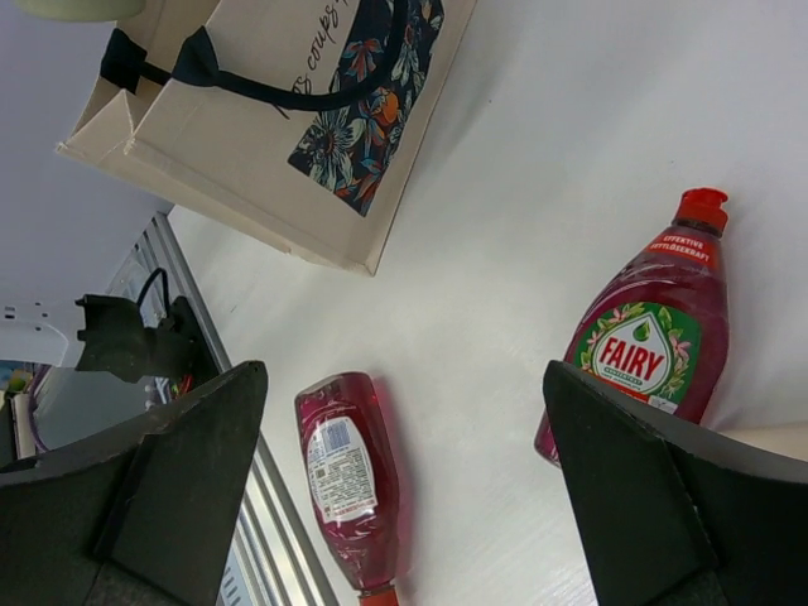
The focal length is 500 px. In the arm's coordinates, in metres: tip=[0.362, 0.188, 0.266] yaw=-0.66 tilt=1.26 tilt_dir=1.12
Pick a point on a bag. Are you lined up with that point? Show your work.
Bag: pixel (245, 142)
Spot straight below the gripper: (606, 429)
Offset right in the image ≈ -0.182 m
Offset up in the image ≈ 0.202 m
Image right, in the arm's axes = (cos(yaw), sin(yaw)) = (cos(-0.66), sin(-0.66)) = (0.790, -0.613)
Image up, in the arm's axes = (-sin(yaw), cos(yaw)) = (0.613, 0.790)
Move = offset right × image right + offset up × image up = -0.182 × (0.790, -0.613) + 0.202 × (0.613, 0.790) = (-0.020, 0.271) m
Goal = tip + move = (0.362, 0.188) + (-0.020, 0.271) = (0.342, 0.459) m
Length of the move = √((-0.020)² + 0.271²) = 0.272 m
Lined up (within 0.02 m)? 0.272 ≥ 0.02, so no
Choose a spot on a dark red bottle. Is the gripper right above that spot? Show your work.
Dark red bottle: pixel (344, 434)
Spot straight below the gripper: (606, 429)
Offset right in the image ≈ -0.207 m
Offset up in the image ≈ 0.004 m
Image right, in the arm's axes = (cos(yaw), sin(yaw)) = (cos(-0.66), sin(-0.66)) = (0.790, -0.613)
Image up, in the arm's axes = (-sin(yaw), cos(yaw)) = (0.613, 0.790)
Move = offset right × image right + offset up × image up = -0.207 × (0.790, -0.613) + 0.004 × (0.613, 0.790) = (-0.161, 0.130) m
Goal = tip + move = (0.362, 0.188) + (-0.161, 0.130) = (0.201, 0.318) m
Length of the move = √((-0.161)² + 0.130²) = 0.207 m
Lined up (within 0.02 m)? 0.207 ≥ 0.02, so no
